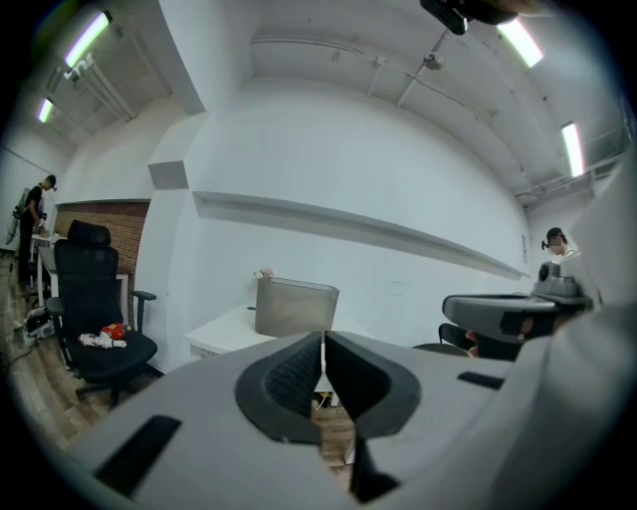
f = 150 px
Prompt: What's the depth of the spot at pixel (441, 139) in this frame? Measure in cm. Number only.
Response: 124.0

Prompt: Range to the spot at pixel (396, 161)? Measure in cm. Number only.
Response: 107.3

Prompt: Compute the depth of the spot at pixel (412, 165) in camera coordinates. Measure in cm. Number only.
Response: 109.8

